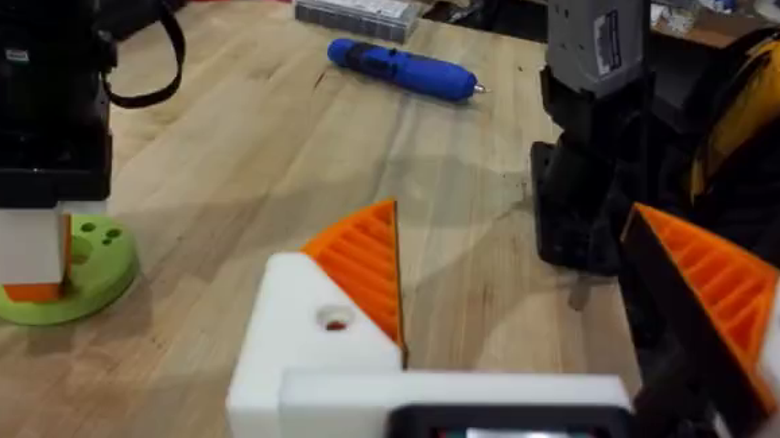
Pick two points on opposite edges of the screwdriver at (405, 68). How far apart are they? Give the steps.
True size: about 4.5 cm
Edge pixels: (401, 86), (410, 52)
Size in the image = sqrt((410 - 401)^2 + (86 - 52)^2) = 35 px
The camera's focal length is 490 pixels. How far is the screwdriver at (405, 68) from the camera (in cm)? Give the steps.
Distance = focal length * true size / size in the image = 490 * 4.5 / 35 = 63.0 cm
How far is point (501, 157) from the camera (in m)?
0.561
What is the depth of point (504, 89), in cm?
71.0
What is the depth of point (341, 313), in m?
0.135
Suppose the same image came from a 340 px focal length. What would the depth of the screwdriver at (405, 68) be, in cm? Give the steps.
Distance = focal length * true size / size in the image = 340 * 4.5 / 35 = 43.7 cm
